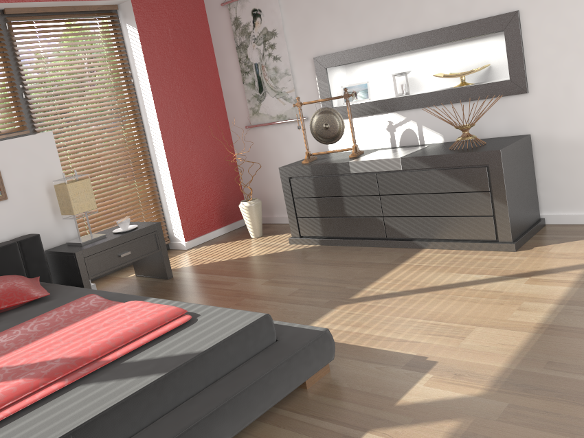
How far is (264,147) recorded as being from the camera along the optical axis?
541cm

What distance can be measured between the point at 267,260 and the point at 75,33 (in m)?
2.30

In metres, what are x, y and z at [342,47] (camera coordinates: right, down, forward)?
(0.38, -1.31, 4.62)

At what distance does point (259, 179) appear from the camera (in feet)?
18.2

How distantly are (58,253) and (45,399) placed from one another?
81.5 inches

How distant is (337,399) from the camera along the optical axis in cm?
235

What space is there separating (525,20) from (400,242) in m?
1.59

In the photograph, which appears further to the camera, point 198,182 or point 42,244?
point 198,182

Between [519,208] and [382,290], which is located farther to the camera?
[519,208]

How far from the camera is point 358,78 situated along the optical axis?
16.1 ft

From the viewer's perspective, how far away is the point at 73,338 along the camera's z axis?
8.07 feet

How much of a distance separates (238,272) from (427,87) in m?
1.95

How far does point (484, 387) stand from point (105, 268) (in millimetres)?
2627

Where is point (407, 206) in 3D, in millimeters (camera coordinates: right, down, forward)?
(754, -80, 4007)

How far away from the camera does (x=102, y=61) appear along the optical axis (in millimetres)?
4853

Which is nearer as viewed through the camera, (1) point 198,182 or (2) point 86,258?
(2) point 86,258

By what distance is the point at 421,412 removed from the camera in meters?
2.16

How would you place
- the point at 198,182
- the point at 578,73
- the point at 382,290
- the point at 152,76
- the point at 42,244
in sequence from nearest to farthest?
the point at 382,290 < the point at 578,73 < the point at 42,244 < the point at 152,76 < the point at 198,182

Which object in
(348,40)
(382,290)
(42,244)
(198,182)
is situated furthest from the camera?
(198,182)

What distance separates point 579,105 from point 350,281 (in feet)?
5.70

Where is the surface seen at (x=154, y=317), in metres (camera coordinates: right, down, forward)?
(-0.58, 0.41, 2.54)

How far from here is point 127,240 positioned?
413 centimetres

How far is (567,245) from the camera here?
3.56 m
